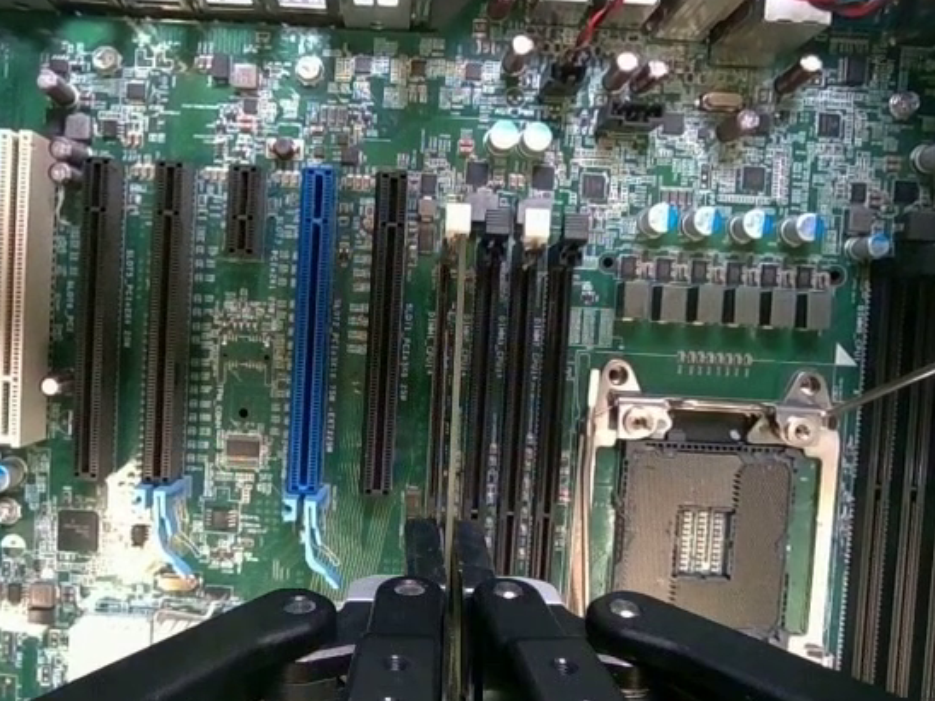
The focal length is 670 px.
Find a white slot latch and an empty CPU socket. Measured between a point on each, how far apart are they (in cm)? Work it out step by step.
White slot latch: at (461, 220), depth ~ 17.3 cm
Empty CPU socket: at (705, 522), depth ~ 19.3 cm
Difference across the image ~ 11.1 cm
Depth difference = 19.3 - 17.3 = 2.0 cm
Distance = sqrt(difference across the image**2 + depth difference**2) = sqrt(11.1**2 + 2.0**2) = 11.3 cm
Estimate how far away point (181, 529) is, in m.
0.20
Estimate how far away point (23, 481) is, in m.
0.19
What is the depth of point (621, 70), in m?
0.18
